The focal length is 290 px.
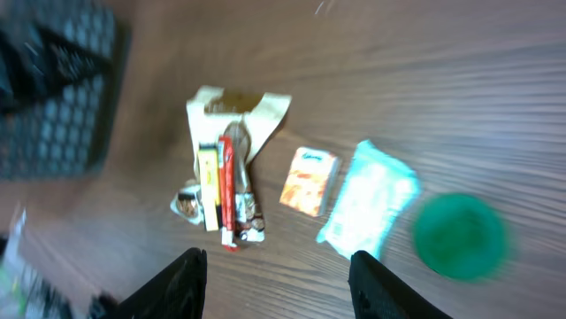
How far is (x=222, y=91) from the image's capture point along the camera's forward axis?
0.463 meters

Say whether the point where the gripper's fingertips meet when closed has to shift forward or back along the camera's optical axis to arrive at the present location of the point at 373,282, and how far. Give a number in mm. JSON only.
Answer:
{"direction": "back", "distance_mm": 23}

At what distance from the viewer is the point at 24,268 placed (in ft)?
2.376

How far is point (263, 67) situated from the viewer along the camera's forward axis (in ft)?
1.406

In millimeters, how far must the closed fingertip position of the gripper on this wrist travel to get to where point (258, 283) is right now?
326

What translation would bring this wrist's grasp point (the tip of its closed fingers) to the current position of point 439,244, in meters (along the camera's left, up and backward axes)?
(-0.125, -0.032, -0.127)

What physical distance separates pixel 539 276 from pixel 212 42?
0.517 meters

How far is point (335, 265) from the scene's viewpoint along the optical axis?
34.2 cm

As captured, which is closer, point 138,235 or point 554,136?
point 554,136

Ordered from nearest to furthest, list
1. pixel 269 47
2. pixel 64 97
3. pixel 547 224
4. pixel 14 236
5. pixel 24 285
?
pixel 547 224, pixel 269 47, pixel 64 97, pixel 24 285, pixel 14 236

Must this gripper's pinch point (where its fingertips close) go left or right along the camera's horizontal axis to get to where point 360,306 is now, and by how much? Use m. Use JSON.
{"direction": "right", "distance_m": 0.024}

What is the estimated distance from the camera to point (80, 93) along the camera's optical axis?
529 mm

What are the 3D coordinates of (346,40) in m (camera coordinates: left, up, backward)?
(-0.085, 0.152, -0.370)

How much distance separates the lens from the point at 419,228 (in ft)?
0.753

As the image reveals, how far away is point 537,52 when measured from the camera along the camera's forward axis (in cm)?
27.2

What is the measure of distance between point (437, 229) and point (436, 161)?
103mm

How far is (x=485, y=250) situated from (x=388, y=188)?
103mm

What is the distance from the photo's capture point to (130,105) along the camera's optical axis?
0.583 metres

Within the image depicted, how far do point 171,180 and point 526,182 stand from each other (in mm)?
479

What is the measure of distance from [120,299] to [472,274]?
1.868ft

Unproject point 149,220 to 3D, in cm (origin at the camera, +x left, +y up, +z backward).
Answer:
(23.6, -11.1, -51.3)

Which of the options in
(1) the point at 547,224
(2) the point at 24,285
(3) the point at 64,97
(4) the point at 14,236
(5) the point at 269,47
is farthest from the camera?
(4) the point at 14,236

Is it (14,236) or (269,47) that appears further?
(14,236)

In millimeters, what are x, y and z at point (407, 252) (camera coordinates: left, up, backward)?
(-136, -101, -305)

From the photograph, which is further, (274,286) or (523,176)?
(274,286)

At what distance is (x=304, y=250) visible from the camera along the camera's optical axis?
1.190 feet

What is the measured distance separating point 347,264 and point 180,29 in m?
0.493
